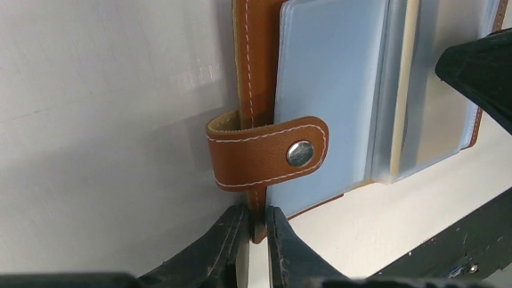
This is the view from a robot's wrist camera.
Question: A hand reaching in from which edge of the photo is more likely to knock the card holder at (361, 45), left or right?
Answer: Right.

Question: If I poke the wallet at (346, 108) on its right side, will it slide toward the centre of the photo?
Answer: Yes.

Question: Say someone nudges the wallet at (346, 108) straight away from the middle of the picture. Would it slide right or left?
Answer: Right.

